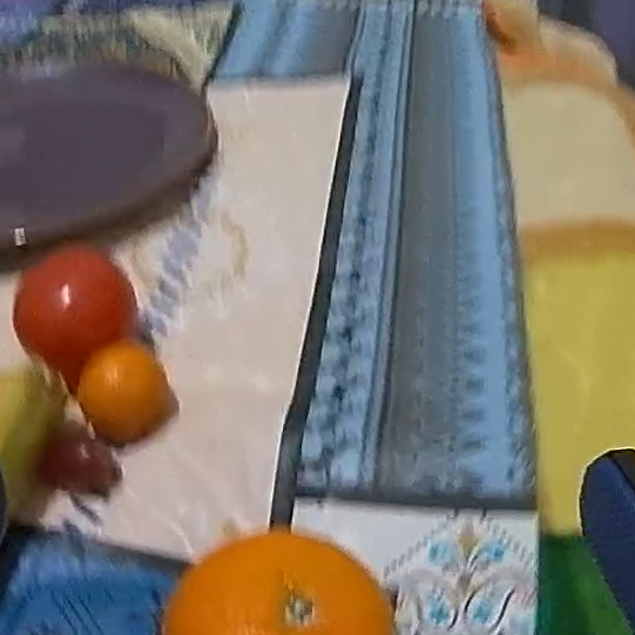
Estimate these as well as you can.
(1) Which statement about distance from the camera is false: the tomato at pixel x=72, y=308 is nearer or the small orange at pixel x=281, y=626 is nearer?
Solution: the tomato is nearer
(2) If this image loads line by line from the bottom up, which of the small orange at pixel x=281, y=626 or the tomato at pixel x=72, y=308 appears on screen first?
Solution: the small orange
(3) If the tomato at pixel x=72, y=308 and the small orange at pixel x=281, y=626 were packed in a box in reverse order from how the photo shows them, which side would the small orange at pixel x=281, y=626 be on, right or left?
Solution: left
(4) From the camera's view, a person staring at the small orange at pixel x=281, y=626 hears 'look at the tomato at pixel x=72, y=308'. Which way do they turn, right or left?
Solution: left
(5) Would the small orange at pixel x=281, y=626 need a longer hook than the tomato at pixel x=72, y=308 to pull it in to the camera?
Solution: no
